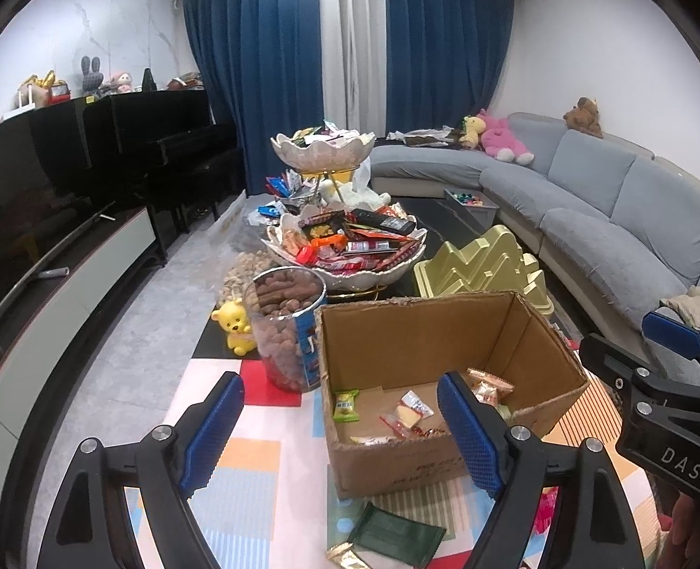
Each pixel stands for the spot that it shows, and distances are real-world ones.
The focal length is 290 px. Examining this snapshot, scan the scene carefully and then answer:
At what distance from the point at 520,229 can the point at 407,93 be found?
1629 mm

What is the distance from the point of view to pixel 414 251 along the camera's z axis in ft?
1.497

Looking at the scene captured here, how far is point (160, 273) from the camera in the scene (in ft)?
4.616

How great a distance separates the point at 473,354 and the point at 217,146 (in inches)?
88.13

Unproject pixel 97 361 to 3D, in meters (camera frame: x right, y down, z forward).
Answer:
(-1.093, 0.321, 0.851)

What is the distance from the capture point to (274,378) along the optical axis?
0.358 metres

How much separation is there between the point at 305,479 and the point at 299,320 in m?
0.180

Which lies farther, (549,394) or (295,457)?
(295,457)

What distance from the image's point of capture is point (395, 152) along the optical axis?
68.50 inches

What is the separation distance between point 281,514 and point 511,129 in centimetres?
290.3

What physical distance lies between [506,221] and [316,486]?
1.650 metres

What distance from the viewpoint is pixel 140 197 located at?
1285mm

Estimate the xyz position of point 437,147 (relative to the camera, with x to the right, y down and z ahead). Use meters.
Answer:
(0.639, -1.007, 1.868)

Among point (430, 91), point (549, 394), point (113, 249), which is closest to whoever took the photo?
point (549, 394)

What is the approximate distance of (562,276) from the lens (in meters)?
1.007

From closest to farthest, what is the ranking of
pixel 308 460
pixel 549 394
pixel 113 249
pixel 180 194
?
1. pixel 549 394
2. pixel 308 460
3. pixel 113 249
4. pixel 180 194

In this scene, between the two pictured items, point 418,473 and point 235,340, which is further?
point 235,340

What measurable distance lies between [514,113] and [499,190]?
154.7 cm

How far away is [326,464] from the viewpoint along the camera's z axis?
0.918 feet

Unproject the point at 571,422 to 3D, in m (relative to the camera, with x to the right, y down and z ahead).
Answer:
(0.325, 0.193, 0.286)

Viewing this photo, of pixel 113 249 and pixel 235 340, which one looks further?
pixel 113 249

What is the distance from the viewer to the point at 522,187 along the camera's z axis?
1.266 metres

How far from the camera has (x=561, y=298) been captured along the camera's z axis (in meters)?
1.134
